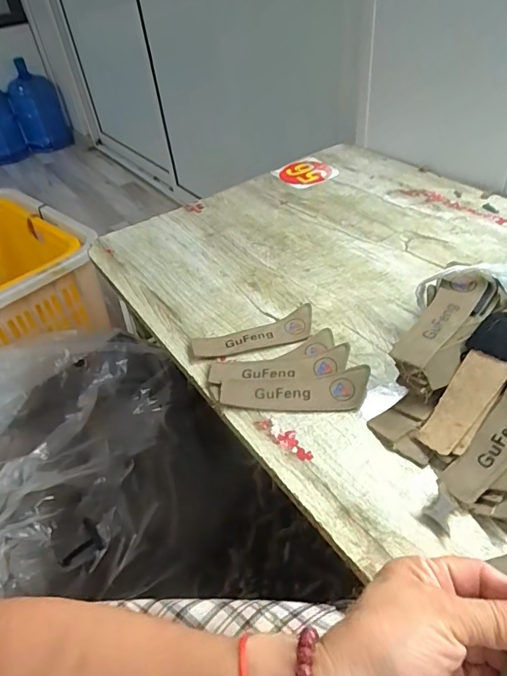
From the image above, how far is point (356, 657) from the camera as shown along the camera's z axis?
20.3 centimetres

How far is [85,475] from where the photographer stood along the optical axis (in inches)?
29.18

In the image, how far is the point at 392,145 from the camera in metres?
1.004

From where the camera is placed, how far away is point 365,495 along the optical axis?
1.299 feet

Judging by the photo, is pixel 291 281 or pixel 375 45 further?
pixel 375 45

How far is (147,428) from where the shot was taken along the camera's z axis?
0.818m

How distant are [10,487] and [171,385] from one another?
1.040 ft

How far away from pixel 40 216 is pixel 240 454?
93.8 centimetres

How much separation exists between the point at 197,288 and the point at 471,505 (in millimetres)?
433

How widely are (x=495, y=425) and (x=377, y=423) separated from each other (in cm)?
10.2

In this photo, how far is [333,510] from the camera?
1.270 feet

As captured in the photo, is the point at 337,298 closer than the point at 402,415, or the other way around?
the point at 402,415

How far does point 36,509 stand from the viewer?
0.719 m

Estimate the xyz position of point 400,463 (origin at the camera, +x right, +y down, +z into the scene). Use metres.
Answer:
(0.134, 0.114, 0.415)

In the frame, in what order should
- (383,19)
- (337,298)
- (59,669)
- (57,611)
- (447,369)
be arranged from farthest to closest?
(383,19), (337,298), (447,369), (57,611), (59,669)

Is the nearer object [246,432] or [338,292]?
[246,432]

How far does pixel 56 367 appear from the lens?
88.8 cm

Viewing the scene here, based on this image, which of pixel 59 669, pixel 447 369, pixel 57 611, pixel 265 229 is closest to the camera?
pixel 59 669

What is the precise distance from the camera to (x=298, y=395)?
477 mm

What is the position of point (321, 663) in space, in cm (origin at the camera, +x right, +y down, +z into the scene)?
(3.1, 14.7, 20.7)

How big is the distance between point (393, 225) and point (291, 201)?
0.691ft

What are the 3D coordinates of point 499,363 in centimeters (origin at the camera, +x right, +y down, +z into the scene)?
(22.3, 2.3, 41.3)

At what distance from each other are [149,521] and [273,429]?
1.328ft
